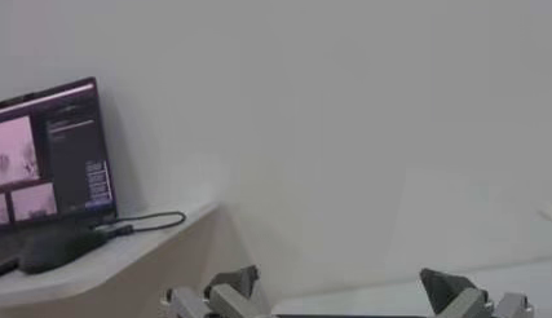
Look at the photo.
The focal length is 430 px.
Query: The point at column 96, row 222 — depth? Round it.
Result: 75 cm
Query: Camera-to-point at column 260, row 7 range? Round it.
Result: 73 cm
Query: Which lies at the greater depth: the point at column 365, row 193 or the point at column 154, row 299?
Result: The point at column 154, row 299
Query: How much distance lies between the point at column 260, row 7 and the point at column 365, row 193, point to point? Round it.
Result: 36 cm
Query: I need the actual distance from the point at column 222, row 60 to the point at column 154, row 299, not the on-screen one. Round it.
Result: 48 cm
